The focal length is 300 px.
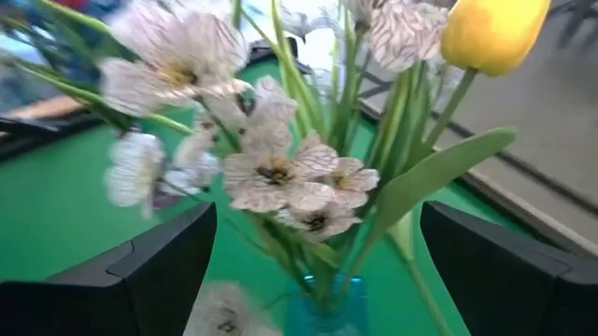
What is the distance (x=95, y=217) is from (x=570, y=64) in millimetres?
2971

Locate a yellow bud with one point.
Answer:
(491, 32)

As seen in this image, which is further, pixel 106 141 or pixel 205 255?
pixel 106 141

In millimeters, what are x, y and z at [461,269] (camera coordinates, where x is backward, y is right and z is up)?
(-85, 46, -30)

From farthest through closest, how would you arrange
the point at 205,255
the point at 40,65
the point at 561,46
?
the point at 561,46 → the point at 40,65 → the point at 205,255

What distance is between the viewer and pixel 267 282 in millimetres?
362

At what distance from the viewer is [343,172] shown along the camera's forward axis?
6.34 inches

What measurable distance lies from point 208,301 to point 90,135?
1.486 ft

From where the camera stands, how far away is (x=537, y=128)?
1.739 m

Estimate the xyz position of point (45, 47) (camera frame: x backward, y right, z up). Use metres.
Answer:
(-0.267, -0.225, 0.105)

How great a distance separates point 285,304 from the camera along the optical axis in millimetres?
341

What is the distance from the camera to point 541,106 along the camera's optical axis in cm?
187.1

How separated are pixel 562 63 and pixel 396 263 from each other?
271.5 cm

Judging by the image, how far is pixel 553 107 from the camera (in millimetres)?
1856

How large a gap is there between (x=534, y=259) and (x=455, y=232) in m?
0.023

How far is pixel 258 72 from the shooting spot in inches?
28.15

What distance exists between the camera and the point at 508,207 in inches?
15.43

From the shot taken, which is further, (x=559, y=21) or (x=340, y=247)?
(x=559, y=21)
